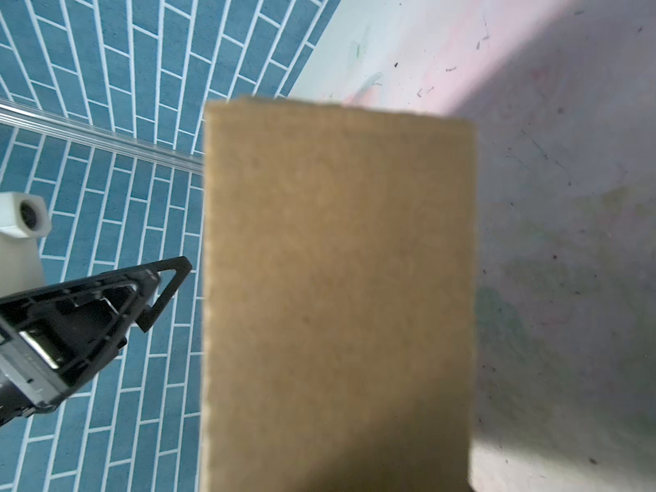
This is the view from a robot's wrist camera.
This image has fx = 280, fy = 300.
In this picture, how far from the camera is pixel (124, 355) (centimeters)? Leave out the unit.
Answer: 61.6
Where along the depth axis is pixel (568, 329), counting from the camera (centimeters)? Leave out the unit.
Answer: 13.1
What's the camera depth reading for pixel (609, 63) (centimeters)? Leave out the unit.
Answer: 13.4
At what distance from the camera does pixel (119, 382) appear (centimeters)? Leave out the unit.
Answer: 59.9
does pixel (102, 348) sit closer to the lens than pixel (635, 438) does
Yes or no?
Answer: No.
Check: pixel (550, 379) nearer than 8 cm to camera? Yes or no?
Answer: No.
